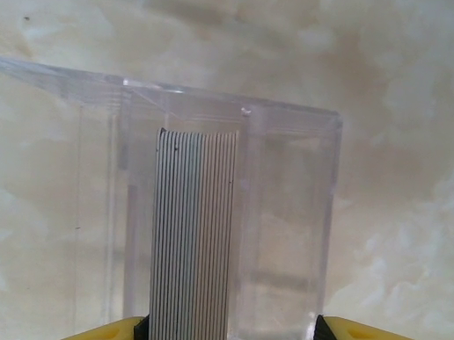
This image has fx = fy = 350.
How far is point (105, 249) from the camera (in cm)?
14.6
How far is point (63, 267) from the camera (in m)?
0.143
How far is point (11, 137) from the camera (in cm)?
13.6
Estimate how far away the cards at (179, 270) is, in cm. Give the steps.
Real size ~ 1.8 cm
Endpoints: (151, 269), (227, 272)
Apparent size = sqrt((227 - 151)**2 + (272 - 269)**2) = 76 px
Distance = focal length * real size / apparent size = 350 * 1.8 / 76 = 8.3 cm
